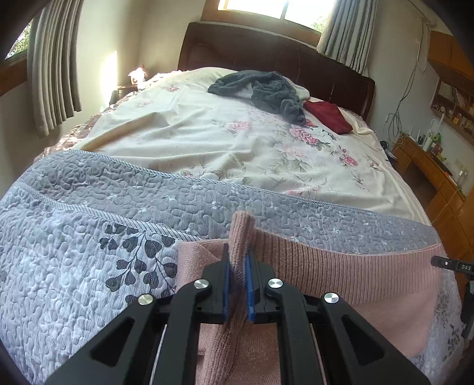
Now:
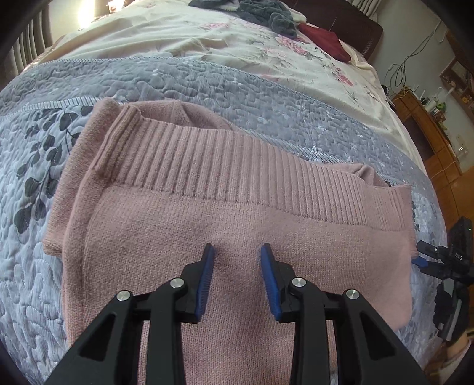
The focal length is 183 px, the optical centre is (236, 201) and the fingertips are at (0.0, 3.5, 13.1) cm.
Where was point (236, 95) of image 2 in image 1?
[275, 220]
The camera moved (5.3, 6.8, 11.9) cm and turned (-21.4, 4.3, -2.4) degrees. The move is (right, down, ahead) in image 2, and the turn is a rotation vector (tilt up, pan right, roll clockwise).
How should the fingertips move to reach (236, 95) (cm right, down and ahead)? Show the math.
Match in image 1: (275, 220)
Lens distortion: too large to triangulate
Depth ≈ 25.1 cm
Right of the camera ≈ 0.0 cm
Down from the camera ≈ -16.6 cm
Offset = (right, down, depth) - fingertips = (0.0, -16.6, 25.1) - (0.0, 3.5, 13.1) = (0.0, -20.1, 12.0) cm
Is that point where the fingertips would close? no
